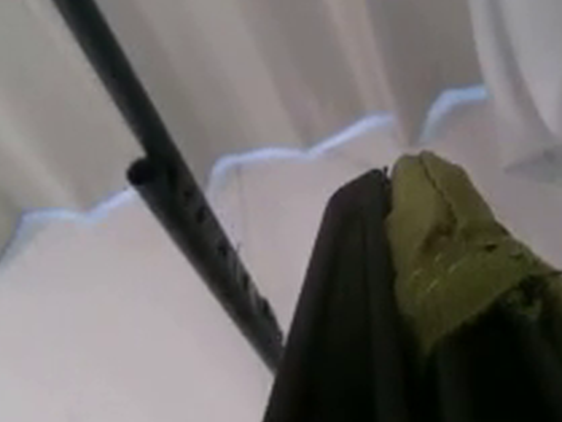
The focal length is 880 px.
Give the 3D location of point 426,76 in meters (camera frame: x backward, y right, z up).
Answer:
(-1.468, 0.246, 0.225)

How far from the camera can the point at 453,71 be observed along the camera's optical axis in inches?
59.37

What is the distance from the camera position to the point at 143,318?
149.5 centimetres

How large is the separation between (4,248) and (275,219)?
0.540 m

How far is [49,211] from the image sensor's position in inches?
66.10

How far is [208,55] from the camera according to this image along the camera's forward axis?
4.613 ft

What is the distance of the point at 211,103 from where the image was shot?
58.96 inches

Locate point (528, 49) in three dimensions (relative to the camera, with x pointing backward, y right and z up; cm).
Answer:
(-68.6, 19.7, 12.7)

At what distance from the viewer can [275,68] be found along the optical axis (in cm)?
144.3

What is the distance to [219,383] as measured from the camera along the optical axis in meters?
1.374

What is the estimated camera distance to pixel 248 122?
154.3 centimetres

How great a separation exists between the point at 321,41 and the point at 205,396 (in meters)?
0.596

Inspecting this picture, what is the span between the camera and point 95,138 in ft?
5.037

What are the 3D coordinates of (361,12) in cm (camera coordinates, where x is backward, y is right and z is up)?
(-131.8, 12.3, 29.8)
